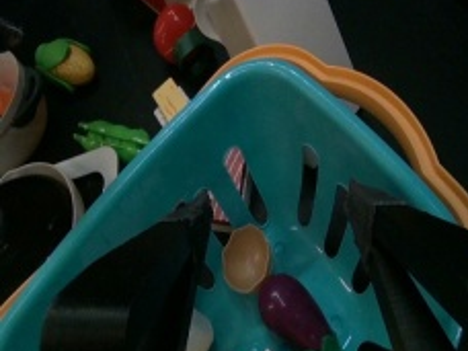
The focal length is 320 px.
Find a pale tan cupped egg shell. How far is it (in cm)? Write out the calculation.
Position in the image: (247, 257)
Edge pixels: (222, 258), (269, 258)
Apparent size = 269 − 222 = 47 px
Real size ≈ 4.1 cm
Distance = focal length × real size ÷ apparent size = 320 × 4.1 ÷ 47 = 27.9 cm
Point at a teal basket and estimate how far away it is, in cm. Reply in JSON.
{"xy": [347, 128], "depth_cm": 18.7}
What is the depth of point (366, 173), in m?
0.191
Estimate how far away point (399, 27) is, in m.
0.346
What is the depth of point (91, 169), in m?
0.327
